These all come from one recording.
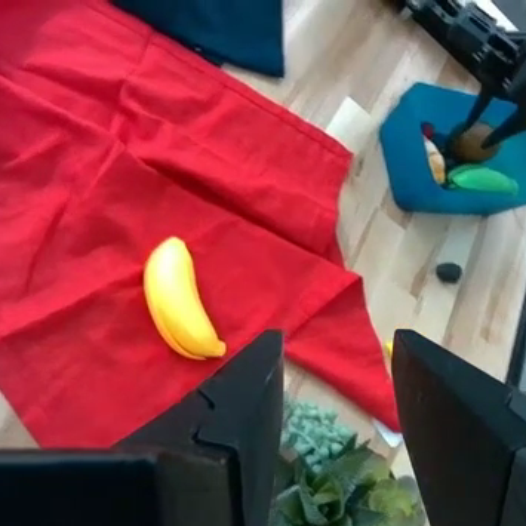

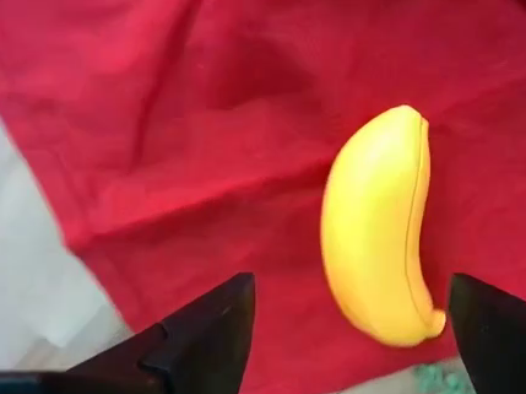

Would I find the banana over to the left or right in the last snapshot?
right
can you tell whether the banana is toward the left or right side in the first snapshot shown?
left
